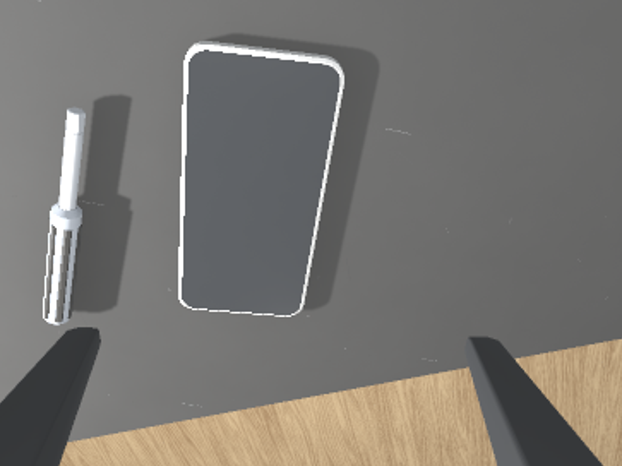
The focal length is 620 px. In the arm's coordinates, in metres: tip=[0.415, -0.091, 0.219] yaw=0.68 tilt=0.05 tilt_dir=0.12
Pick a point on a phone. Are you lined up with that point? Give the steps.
Phone: at (252, 173)
Where the gripper would land: (272, 39)
Gap right in the picture ≈ -0.010 m
Gap up in the picture ≈ -0.063 m
Picture right, in the arm's axes = (cos(yaw), sin(yaw)) = (cos(0.68), sin(0.68)) = (0.778, 0.629)
Picture up, in the arm's axes = (-sin(yaw), cos(yaw)) = (-0.629, 0.778)
Move = gap right * picture right + gap up * picture up = -0.010 * (0.778, 0.629) + (-0.063) * (-0.629, 0.778) = (0.032, -0.055) m
Target = tip + move = (0.415, -0.091) + (0.032, -0.055) = (0.447, -0.146) m
Distance to move = sqrt(0.032^2 + (-0.055)^2) = 0.064 m
Lined up (within 0.02 m)? 0.064 >= 0.02, so no
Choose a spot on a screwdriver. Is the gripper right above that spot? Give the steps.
Screwdriver: at (64, 228)
Where the gripper would land: (272, 39)
Gap right in the picture ≈ -0.107 m
Gap up in the picture ≈ -0.091 m
Picture right, in the arm's axes = (cos(yaw), sin(yaw)) = (cos(0.68), sin(0.68)) = (0.778, 0.629)
Picture up, in the arm's axes = (-sin(yaw), cos(yaw)) = (-0.629, 0.778)
Move = gap right * picture right + gap up * picture up = -0.107 * (0.778, 0.629) + (-0.091) * (-0.629, 0.778) = (-0.026, -0.138) m
Target = tip + move = (0.415, -0.091) + (-0.026, -0.138) = (0.389, -0.229) m
Distance to move = sqrt((-0.026)^2 + (-0.138)^2) = 0.140 m
Lined up (within 0.02 m)? 0.140 >= 0.02, so no
